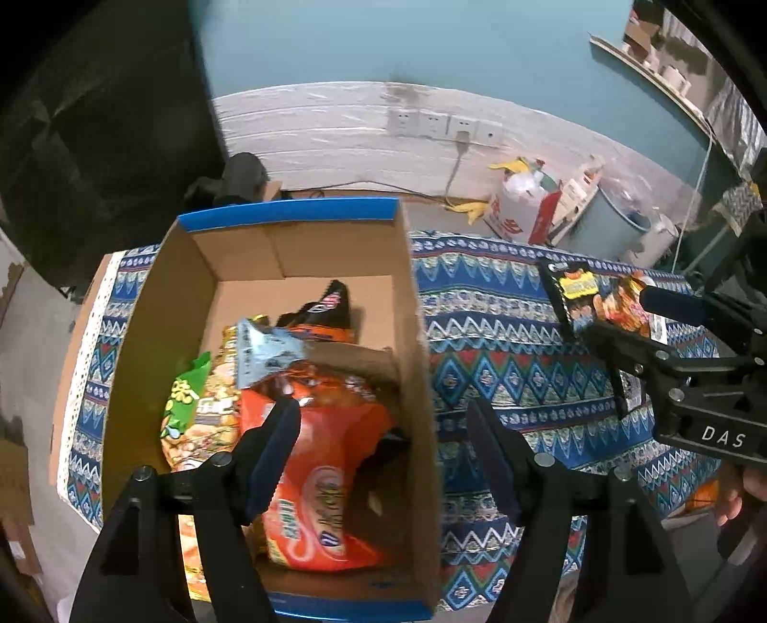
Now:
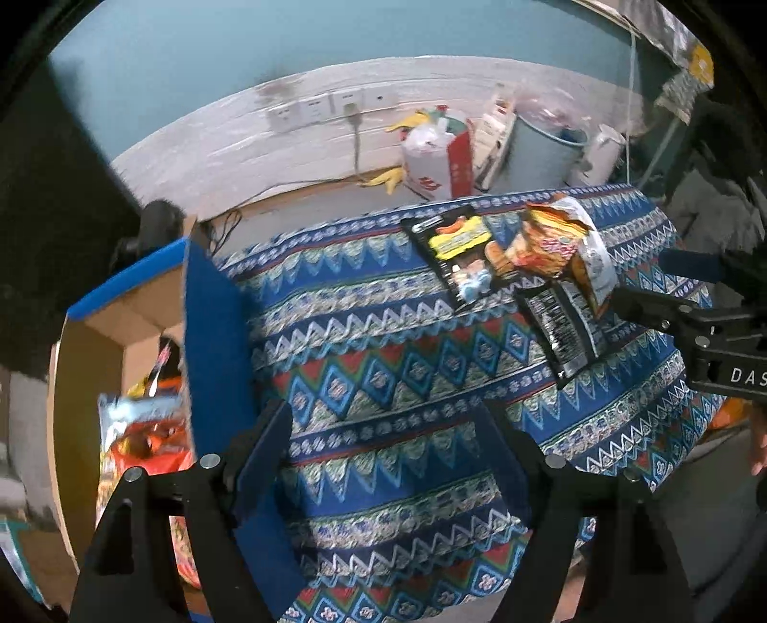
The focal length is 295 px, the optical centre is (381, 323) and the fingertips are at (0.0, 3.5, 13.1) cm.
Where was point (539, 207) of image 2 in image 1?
[635, 279]
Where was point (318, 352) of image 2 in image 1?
[473, 343]
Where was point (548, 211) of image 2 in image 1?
[640, 284]
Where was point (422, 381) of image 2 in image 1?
[540, 388]
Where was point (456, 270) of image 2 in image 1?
[573, 309]
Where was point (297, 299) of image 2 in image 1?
[456, 293]
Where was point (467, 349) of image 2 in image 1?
[569, 372]
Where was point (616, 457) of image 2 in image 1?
[646, 482]
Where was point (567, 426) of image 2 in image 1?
[621, 448]
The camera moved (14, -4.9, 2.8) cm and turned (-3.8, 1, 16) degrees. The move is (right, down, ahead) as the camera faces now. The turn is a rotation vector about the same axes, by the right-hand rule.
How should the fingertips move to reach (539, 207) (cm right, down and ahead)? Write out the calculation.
Same point in image 1: (635, 279)
Lens distortion: too large to triangulate
Estimated depth ≈ 24.2 cm
Right of the camera ≈ 15.4 cm
Down from the camera ≈ -11.3 cm
From the fingertips = (right, down, depth) - fingertips = (15.4, -11.3, 24.2) - (0.0, 3.5, 13.1) = (15.4, -14.8, 11.1) cm
Between the fingers? no
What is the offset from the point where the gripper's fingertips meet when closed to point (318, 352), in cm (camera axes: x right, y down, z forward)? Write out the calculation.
Same point in image 1: (473, 343)
Lens distortion: small
With the camera's turn undone = (473, 343) rotated by (3.8, -1, -16) degrees = (467, 298)
Parallax in x = 467 - 318 = 149 px
Pixels from centre = 467 - 381 = 86 px
Depth = (focal length · move right - pixels from centre · move ahead) / parallax = (295 · 14 - 86 · 2.8) / 149 = (4130 - 240.8) / 149 = 3889.2 / 149 = 26.1 cm
Right of the camera ≈ -5.7 cm
Down from the camera ≈ 2.7 cm
From the fingertips = (right, down, depth) - fingertips = (-5.7, 2.7, 26.1) - (0.0, 3.5, 13.1) = (-5.7, -0.8, 13.0) cm
Between the fingers? no
